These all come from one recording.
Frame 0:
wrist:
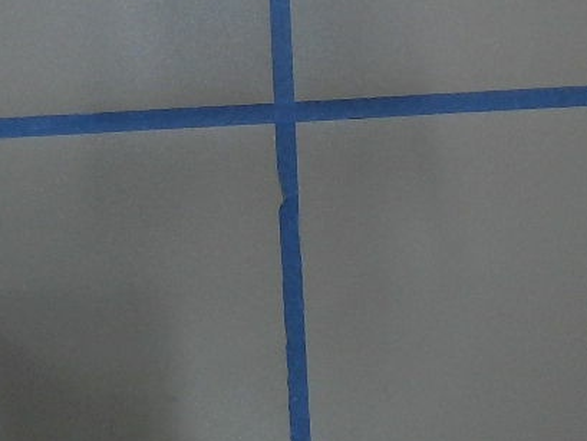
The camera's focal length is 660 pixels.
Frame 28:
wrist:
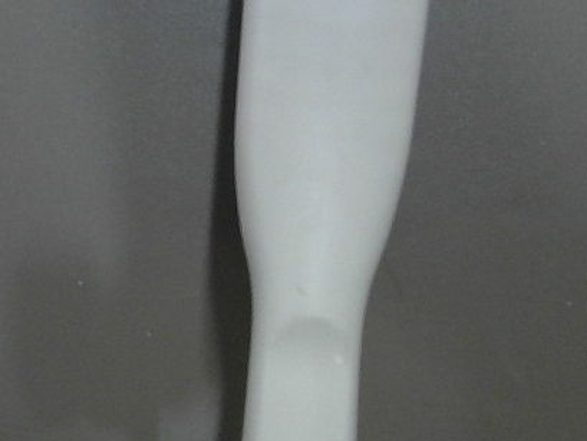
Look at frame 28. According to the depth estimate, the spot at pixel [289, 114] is 14.7 centimeters from the camera.
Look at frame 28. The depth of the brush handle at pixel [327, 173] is 14.9 centimeters.
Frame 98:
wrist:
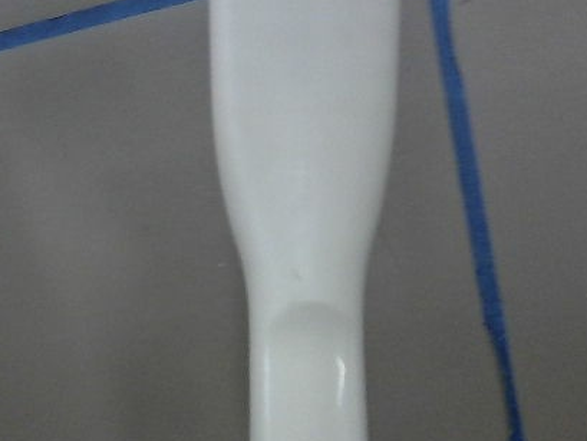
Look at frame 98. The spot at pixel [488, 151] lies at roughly 33.4 centimeters from the camera.
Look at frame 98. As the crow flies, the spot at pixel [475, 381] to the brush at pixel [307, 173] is 24.2 centimeters.
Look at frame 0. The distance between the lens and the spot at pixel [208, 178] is 32.4 centimeters.
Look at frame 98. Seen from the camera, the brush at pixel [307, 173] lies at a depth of 13.5 centimeters.
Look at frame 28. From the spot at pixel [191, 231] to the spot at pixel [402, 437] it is 9.1 centimeters.
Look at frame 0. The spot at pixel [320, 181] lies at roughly 32.8 centimeters from the camera.
